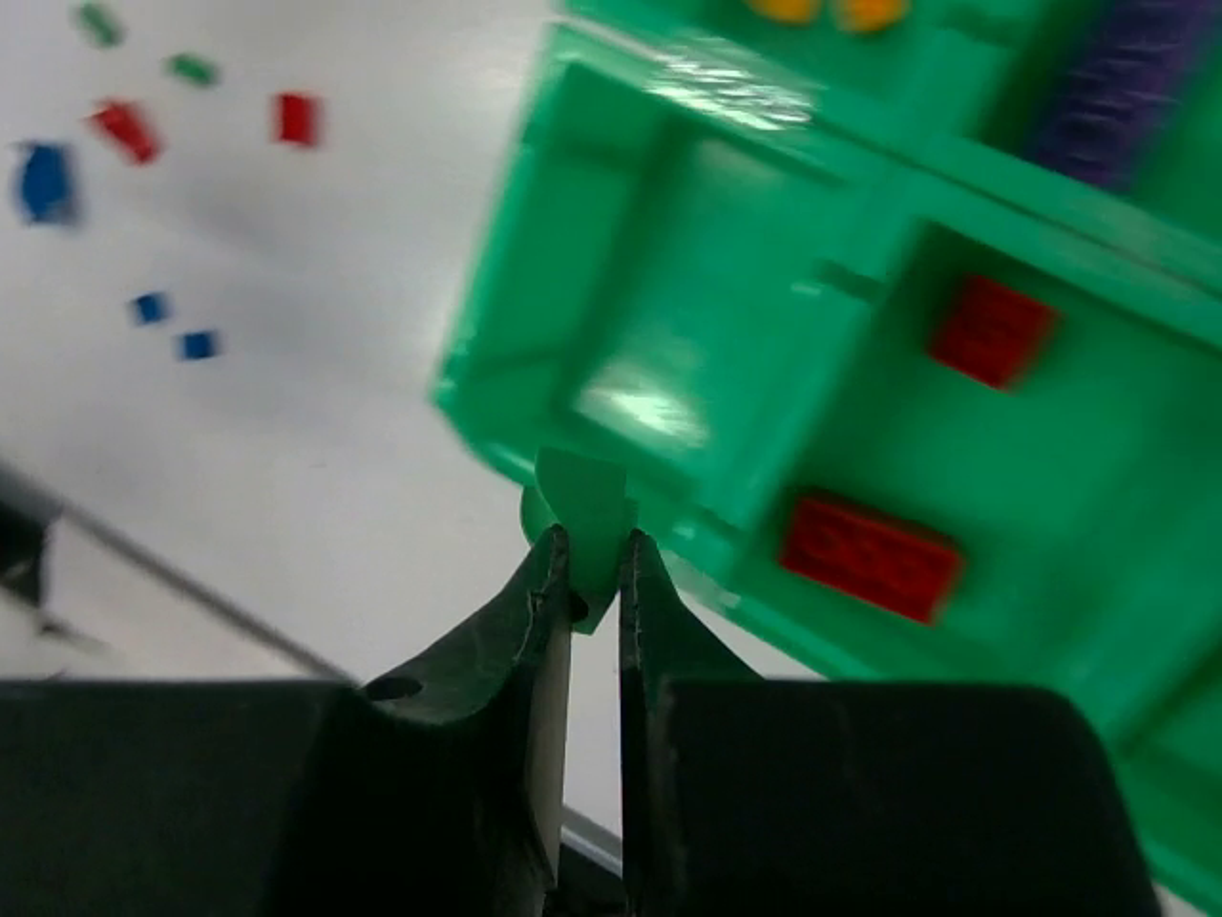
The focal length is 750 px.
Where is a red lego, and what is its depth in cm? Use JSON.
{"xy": [990, 339], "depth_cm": 26.1}
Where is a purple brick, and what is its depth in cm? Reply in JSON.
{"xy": [1148, 42], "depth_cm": 22.4}
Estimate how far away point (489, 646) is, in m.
0.09
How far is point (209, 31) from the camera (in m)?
0.40
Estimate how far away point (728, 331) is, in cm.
31.3
